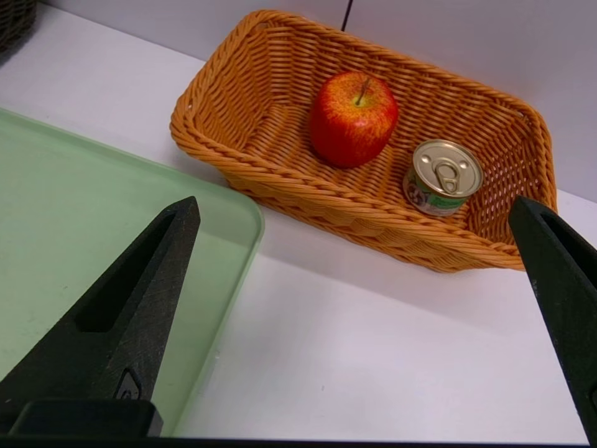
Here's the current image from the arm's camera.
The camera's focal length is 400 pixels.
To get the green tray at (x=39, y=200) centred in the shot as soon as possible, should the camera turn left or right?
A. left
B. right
A.
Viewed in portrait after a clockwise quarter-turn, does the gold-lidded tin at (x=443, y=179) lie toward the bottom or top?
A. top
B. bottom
B.
